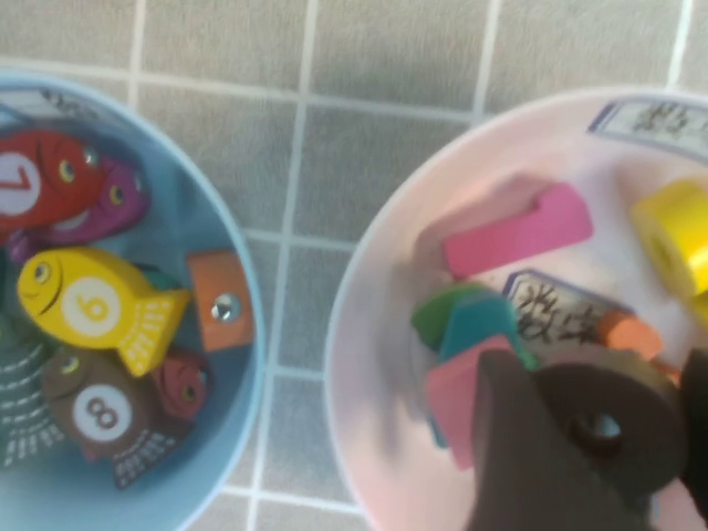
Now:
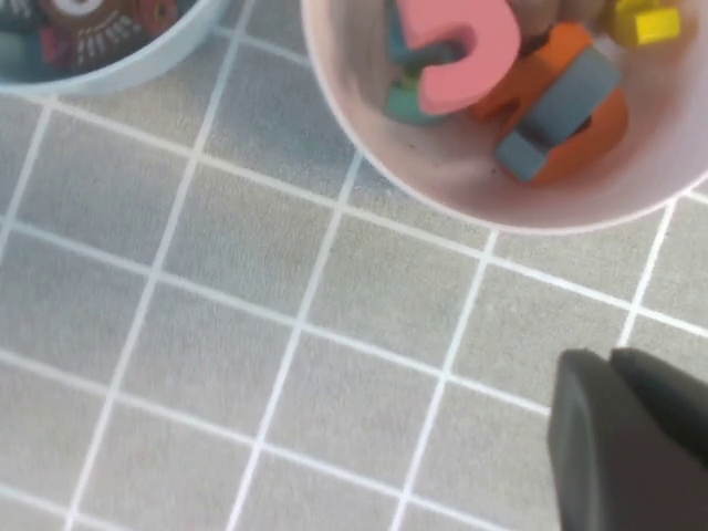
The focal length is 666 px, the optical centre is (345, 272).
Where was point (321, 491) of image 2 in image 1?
out of view
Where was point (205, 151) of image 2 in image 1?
[263, 486]
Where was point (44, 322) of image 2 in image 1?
out of view
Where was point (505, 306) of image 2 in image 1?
out of view
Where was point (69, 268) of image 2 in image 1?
out of view
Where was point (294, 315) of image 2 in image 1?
out of view
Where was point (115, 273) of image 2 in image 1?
out of view
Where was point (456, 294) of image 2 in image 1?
out of view
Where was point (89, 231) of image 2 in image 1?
out of view
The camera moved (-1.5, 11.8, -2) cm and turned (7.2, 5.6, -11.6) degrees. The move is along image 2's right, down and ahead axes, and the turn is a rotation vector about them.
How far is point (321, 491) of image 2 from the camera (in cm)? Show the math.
Same point in image 1: out of view, so can't triangulate
Depth by eye ~ 20.7 cm
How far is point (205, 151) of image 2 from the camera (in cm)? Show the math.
Same point in image 1: (263, 486)
Lens distortion: small
Without the rotation = (263, 486) rotated by (-7.2, -5.6, 11.6) degrees = (137, 558)
Parallax in y = 558 - 151 = 407 px
Pixels from centre = 558 - 272 = 286 px
Depth = (focal length * move down - pixels from centre * move ahead) / parallax = (666 * 11.8 - 286 * (-2)) / 407 = (7858.8 - (-572)) / 407 = 8430.8 / 407 = 20.7 cm
